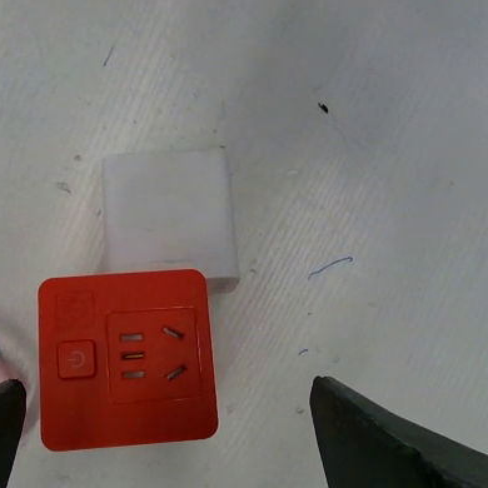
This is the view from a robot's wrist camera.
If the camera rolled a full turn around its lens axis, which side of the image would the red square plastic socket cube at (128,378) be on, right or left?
left
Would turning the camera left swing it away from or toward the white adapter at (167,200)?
toward
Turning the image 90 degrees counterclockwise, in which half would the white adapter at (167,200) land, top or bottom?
bottom
